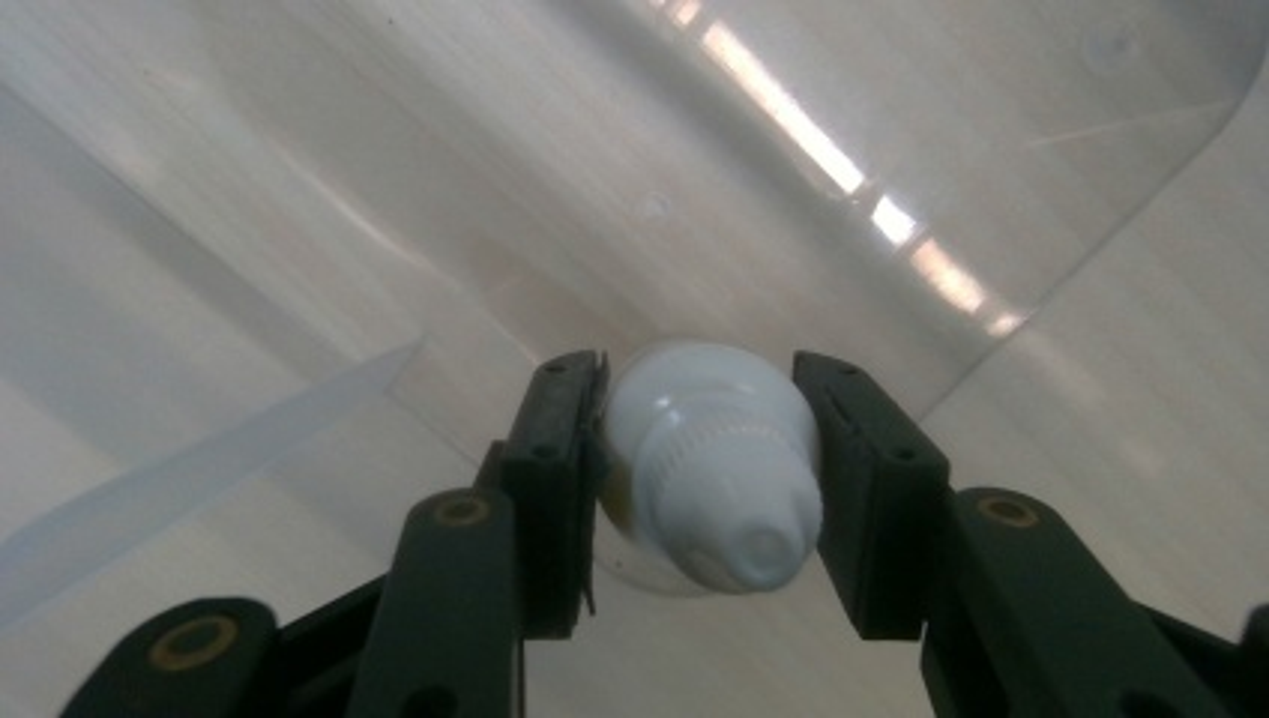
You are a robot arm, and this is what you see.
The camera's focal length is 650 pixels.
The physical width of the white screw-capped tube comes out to 2.6 centimeters.
